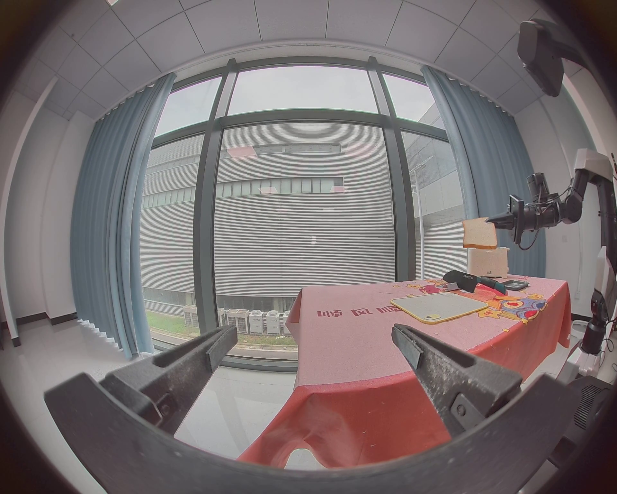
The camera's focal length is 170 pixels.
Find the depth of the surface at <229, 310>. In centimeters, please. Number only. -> 120.6
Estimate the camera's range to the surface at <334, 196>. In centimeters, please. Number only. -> 122.1
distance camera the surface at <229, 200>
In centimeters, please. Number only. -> 121.5
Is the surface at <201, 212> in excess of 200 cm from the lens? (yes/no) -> no
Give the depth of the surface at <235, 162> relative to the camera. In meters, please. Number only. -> 1.216
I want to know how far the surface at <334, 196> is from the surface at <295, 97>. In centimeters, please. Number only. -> 101.2
